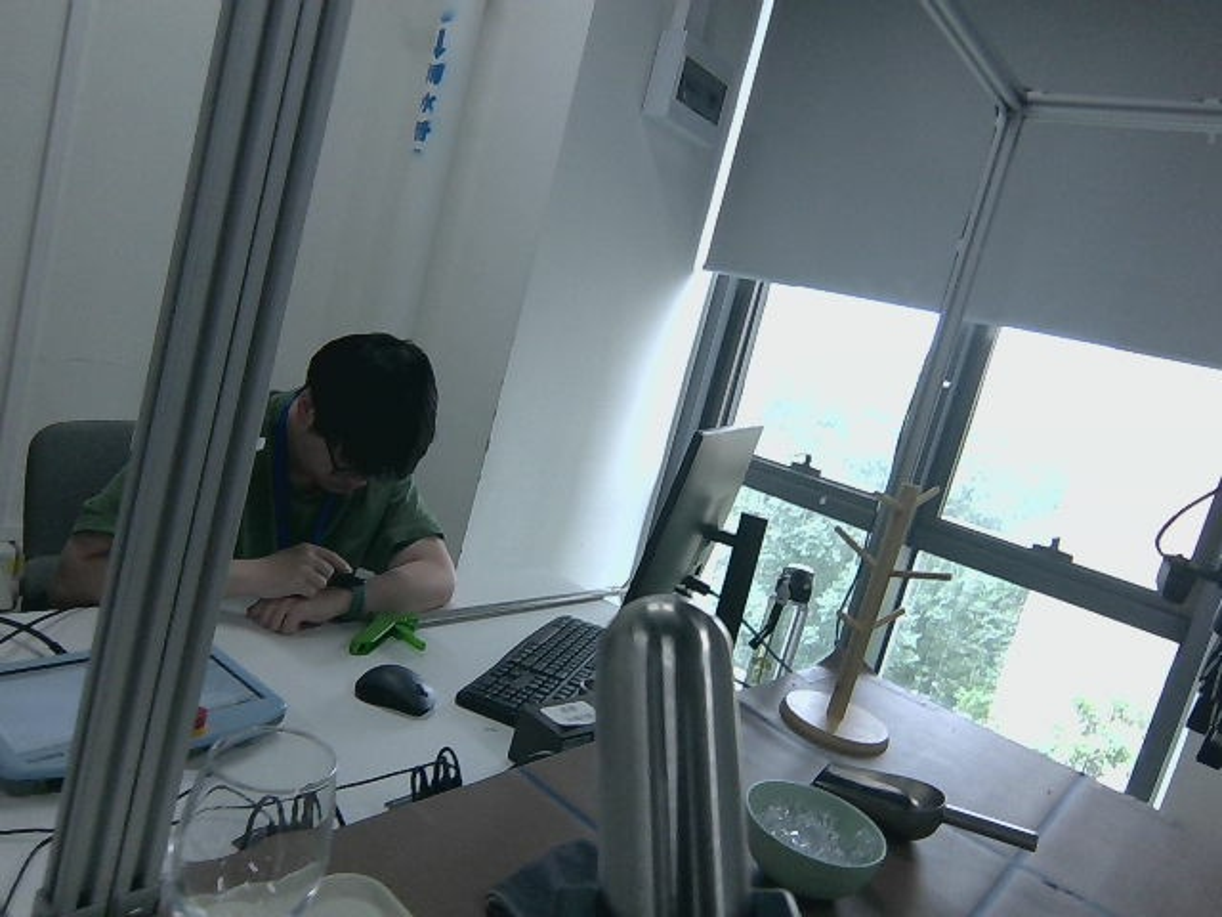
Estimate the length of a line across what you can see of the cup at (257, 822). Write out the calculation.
Actual size ≈ 7.0 cm
Opposite edges: (181, 818), (330, 827)
Apparent size = √((330 − 181)² + (827 − 818)²) = 149 px
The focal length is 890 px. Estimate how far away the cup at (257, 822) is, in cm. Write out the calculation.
Depth = focal length × actual size / apparent size = 890 × 7.0 / 149 = 41.8 cm
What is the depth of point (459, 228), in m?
2.57
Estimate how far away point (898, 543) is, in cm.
119.2
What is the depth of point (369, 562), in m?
1.59
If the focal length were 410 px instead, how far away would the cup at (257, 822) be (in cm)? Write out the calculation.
Depth = focal length × actual size / apparent size = 410 × 7.0 / 149 = 19.3 cm
